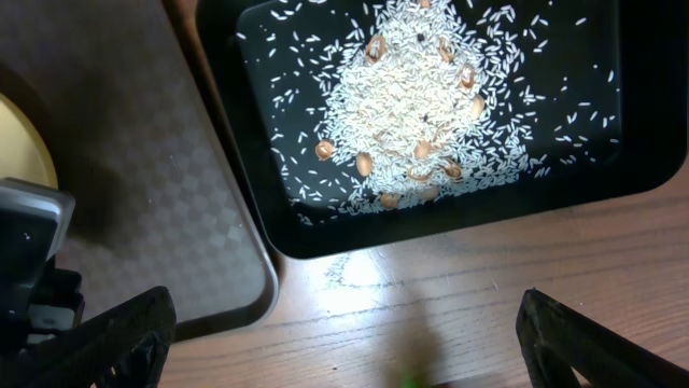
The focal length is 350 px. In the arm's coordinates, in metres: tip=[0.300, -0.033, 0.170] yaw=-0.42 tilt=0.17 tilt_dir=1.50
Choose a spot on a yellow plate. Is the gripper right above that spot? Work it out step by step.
Yellow plate: at (25, 156)
Spot straight below the gripper: (356, 176)
Gap right in the picture ≈ -0.265 m
Gap up in the picture ≈ 0.011 m
Picture right, in the arm's axes = (cos(yaw), sin(yaw)) = (cos(-0.42), sin(-0.42)) = (0.913, -0.408)
Picture up, in the arm's axes = (-sin(yaw), cos(yaw)) = (0.408, 0.913)
Move = gap right × picture right + gap up × picture up = -0.265 × (0.913, -0.408) + 0.011 × (0.408, 0.913) = (-0.237, 0.118) m
Target = tip + move = (0.300, -0.033) + (-0.237, 0.118) = (0.063, 0.085) m
Distance to move = √((-0.237)² + 0.118²) = 0.265 m
Lined up (within 0.02 m)? 0.265 ≥ 0.02, so no
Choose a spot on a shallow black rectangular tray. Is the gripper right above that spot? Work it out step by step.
Shallow black rectangular tray: at (647, 26)
Spot straight below the gripper: (356, 176)
Gap right in the picture ≈ 0.175 m
Gap up in the picture ≈ 0.102 m
Picture right, in the arm's axes = (cos(yaw), sin(yaw)) = (cos(-0.42), sin(-0.42)) = (0.913, -0.408)
Picture up, in the arm's axes = (-sin(yaw), cos(yaw)) = (0.408, 0.913)
Move = gap right × picture right + gap up × picture up = 0.175 × (0.913, -0.408) + 0.102 × (0.408, 0.913) = (0.201, 0.022) m
Target = tip + move = (0.300, -0.033) + (0.201, 0.022) = (0.501, -0.011) m
Distance to move = √(0.201² + 0.022²) = 0.202 m
Lined up (within 0.02 m)? 0.202 ≥ 0.02, so no
